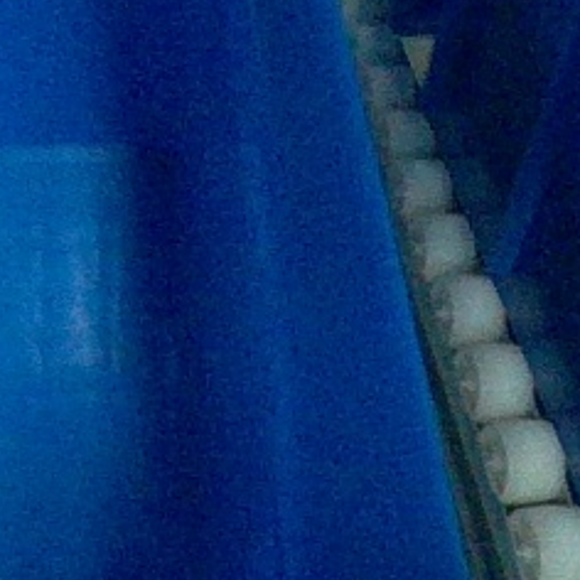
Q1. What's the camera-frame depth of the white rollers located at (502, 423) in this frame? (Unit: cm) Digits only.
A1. 34.2

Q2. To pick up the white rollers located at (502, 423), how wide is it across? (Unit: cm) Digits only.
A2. 2.7

